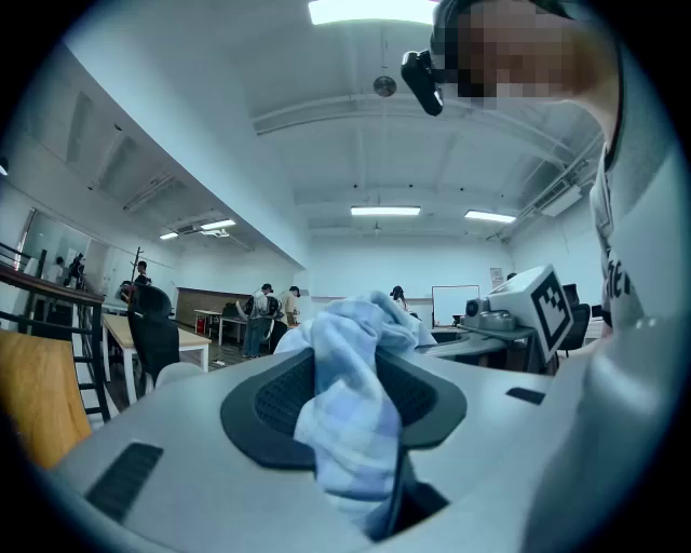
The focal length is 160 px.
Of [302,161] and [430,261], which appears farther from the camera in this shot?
[430,261]

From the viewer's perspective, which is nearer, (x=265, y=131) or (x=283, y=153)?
(x=265, y=131)

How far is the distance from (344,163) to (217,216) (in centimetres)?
334.9

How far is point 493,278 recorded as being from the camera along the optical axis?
10.902 feet

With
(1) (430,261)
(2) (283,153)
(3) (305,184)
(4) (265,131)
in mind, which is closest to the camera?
(4) (265,131)

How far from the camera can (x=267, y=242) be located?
2337 millimetres

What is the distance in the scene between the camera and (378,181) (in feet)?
8.718

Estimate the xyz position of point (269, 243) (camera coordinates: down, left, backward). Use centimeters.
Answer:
(-44.2, 113.5, -235.6)

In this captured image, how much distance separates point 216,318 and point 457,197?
6.468 metres

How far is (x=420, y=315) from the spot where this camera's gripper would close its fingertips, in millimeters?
3799

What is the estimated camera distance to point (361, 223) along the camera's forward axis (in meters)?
3.656

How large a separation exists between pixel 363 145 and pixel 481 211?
7.539ft

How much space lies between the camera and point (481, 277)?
3386 mm

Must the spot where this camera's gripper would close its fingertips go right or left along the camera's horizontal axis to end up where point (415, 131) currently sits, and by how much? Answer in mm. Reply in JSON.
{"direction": "right", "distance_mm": 961}

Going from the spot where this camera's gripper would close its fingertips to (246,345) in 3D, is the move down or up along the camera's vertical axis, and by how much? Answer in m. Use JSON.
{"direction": "down", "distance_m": 1.407}

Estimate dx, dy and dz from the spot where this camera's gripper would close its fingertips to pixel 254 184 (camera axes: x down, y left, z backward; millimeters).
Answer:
(-1182, 1145, -1672)

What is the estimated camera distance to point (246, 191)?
1.668 metres

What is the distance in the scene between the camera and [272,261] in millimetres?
4108

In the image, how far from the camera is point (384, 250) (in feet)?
12.483

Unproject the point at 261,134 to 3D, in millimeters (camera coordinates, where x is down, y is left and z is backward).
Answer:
(-1847, 1089, -1652)

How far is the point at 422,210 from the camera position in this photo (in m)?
3.173

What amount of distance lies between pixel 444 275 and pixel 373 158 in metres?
2.990

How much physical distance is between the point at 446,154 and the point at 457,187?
0.822 m

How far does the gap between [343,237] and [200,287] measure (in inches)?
185.08

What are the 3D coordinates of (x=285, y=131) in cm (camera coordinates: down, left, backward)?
(-193.0, 78.8, -174.0)

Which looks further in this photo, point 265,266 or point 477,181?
point 265,266

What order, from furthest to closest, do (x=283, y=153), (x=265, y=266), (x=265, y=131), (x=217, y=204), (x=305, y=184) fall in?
1. (x=265, y=266)
2. (x=305, y=184)
3. (x=283, y=153)
4. (x=265, y=131)
5. (x=217, y=204)
